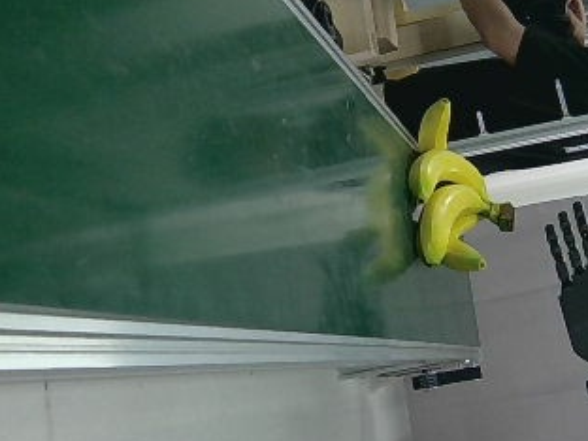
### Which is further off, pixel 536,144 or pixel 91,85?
Probably pixel 536,144.

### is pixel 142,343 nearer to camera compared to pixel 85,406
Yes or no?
yes

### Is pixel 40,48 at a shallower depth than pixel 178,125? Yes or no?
yes

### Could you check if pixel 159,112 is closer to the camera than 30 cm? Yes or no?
no

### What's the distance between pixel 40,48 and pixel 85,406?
About 42.7 cm, straight-line.

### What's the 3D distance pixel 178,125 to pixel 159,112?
About 1.8 cm.

